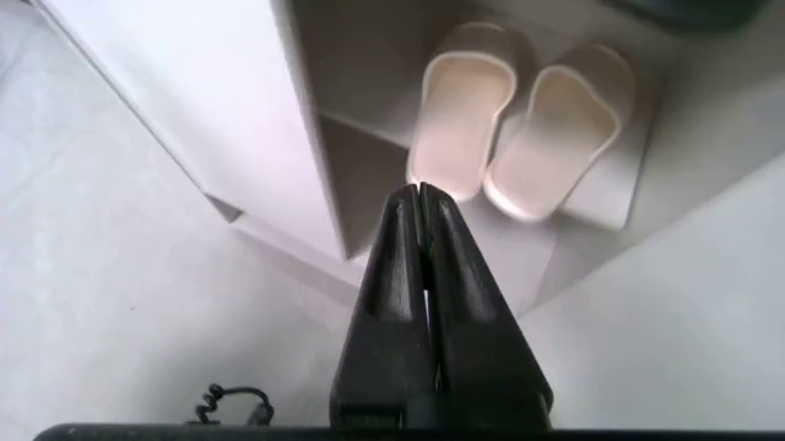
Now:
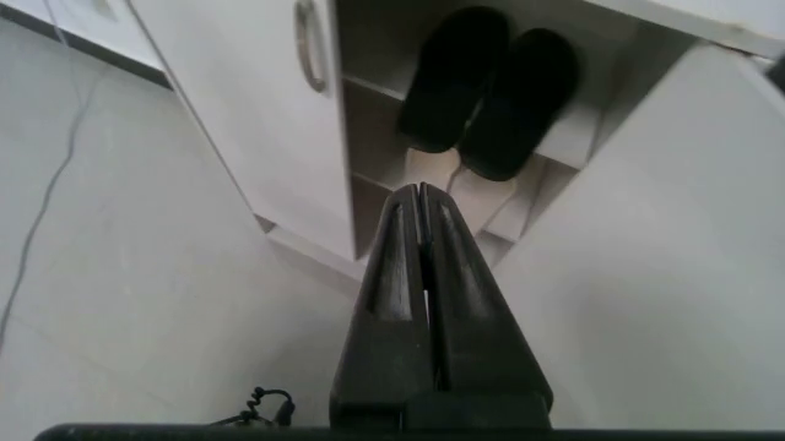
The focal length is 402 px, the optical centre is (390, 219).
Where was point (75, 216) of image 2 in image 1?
out of view
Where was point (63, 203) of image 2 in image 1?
out of view
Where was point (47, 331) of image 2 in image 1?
out of view
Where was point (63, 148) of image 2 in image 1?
out of view
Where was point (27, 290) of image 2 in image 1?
out of view
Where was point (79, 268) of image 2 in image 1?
out of view
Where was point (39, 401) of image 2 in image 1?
out of view
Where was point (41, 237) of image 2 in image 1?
out of view
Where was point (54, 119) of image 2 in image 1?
out of view
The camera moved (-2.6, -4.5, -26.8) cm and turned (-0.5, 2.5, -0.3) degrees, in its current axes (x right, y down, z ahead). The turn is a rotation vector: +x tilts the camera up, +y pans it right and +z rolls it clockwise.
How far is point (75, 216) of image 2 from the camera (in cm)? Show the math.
In image 1: out of view, so can't triangulate
Depth ≈ 109.5 cm
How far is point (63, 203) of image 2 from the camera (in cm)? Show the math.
In image 1: out of view, so can't triangulate
Depth ≈ 111.0 cm
